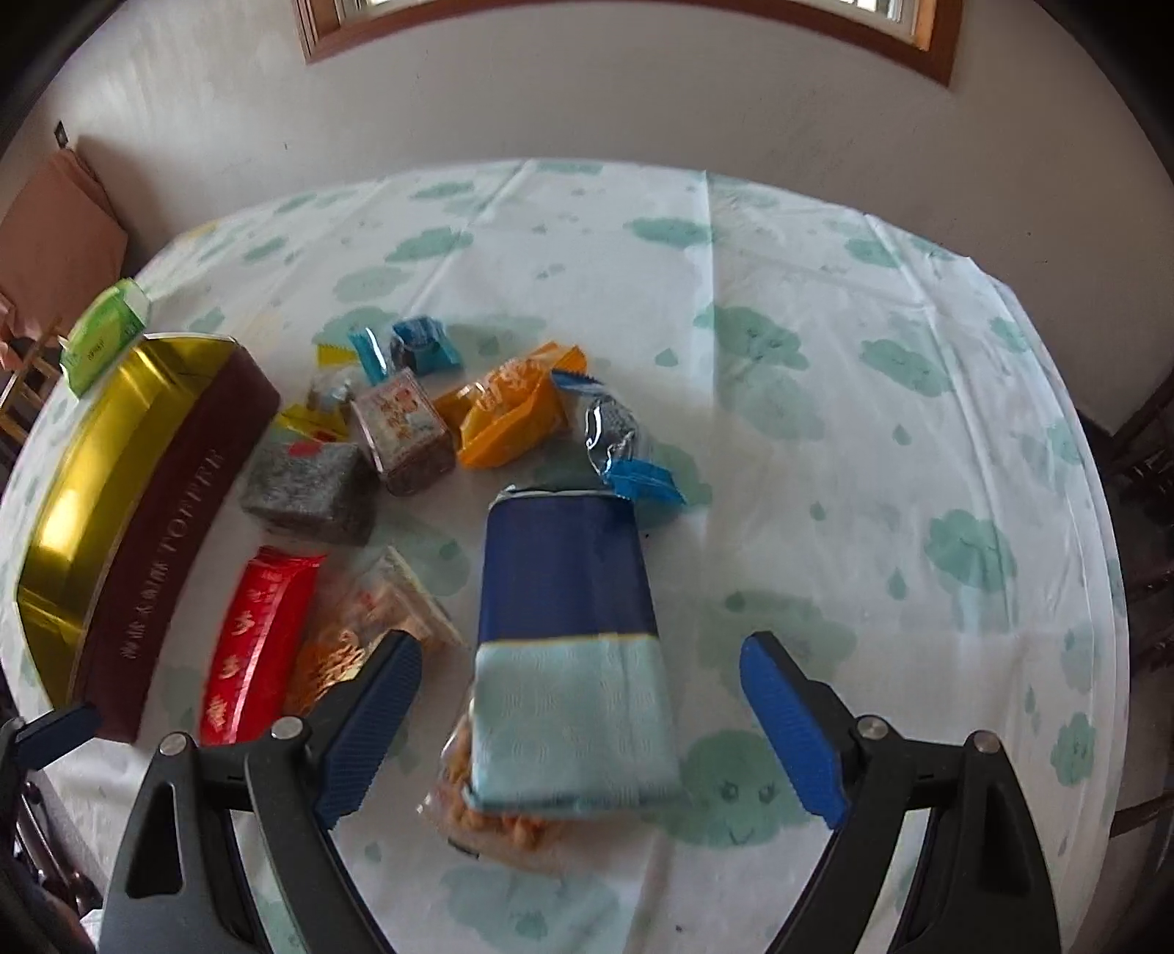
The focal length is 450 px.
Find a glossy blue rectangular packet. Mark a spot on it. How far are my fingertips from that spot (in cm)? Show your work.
Where the fingertips would meet: pixel (581, 631), depth ≈ 12.9 cm
Glossy blue rectangular packet: pixel (565, 580), depth ≈ 13.8 cm
Ahead = object depth − fingertip depth = 13.8 − 12.9 = 0.9 cm
Right of the fingertips ≈ -0.5 cm
Down from the fingertips ≈ -1.4 cm
Straight-line distance = √(ahead² + right² + down²) = √(0.9² + (-0.5)² + (-1.4)²) = 1.7 cm
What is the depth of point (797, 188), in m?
0.761
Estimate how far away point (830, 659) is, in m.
0.146
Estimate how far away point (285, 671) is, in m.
0.133
